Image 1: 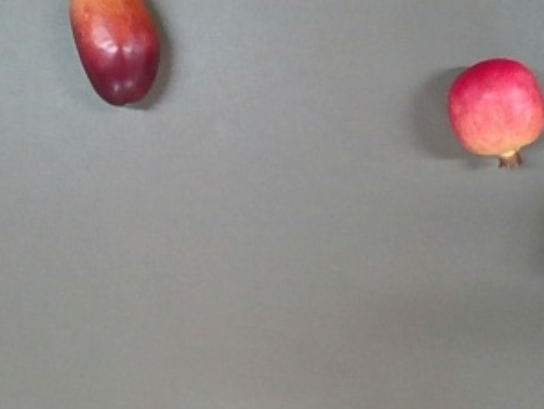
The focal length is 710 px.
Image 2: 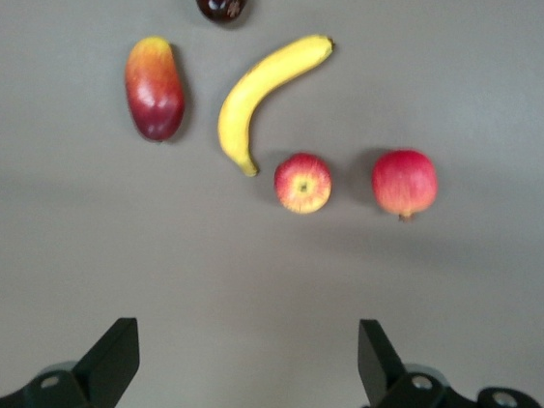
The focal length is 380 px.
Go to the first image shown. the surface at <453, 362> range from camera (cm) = 63.9
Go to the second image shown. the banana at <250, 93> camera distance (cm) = 43.7
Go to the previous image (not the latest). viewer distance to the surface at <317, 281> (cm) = 64.0
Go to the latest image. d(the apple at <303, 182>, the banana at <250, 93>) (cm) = 12.2
